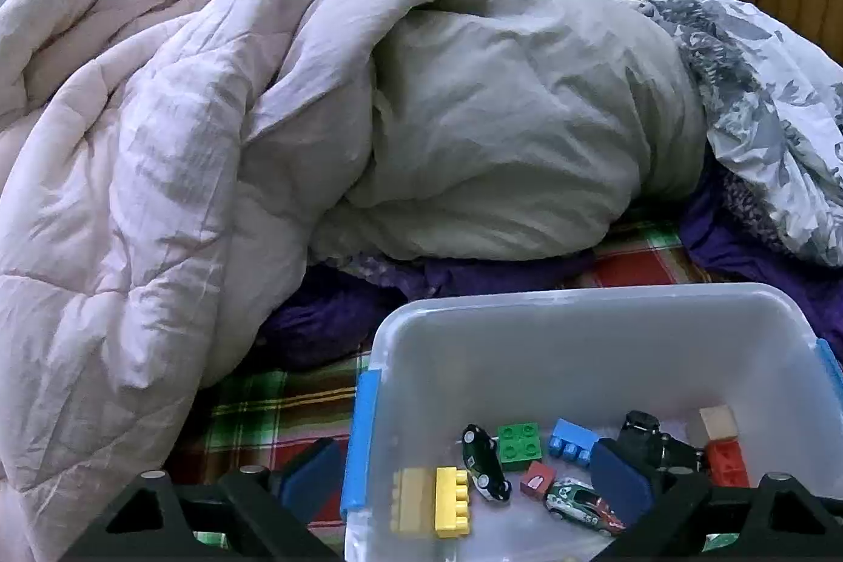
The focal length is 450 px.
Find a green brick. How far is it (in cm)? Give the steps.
Location: (519, 445)
Edges: (497, 450), (540, 442)
Size in the image = sqrt((540 - 497)^2 + (450 - 442)^2) = 44 px
Real size ≈ 3.4 cm
Depth = focal length * real size / size in the image = 450 * 3.4 / 44 = 34.8 cm
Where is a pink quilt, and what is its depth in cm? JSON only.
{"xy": [102, 214], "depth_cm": 23.9}
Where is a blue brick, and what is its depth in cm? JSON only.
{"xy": [574, 437], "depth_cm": 32.7}
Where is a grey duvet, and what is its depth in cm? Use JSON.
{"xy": [513, 123], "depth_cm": 31.2}
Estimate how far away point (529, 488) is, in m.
0.314
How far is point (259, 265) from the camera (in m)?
0.340
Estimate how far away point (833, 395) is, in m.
0.194
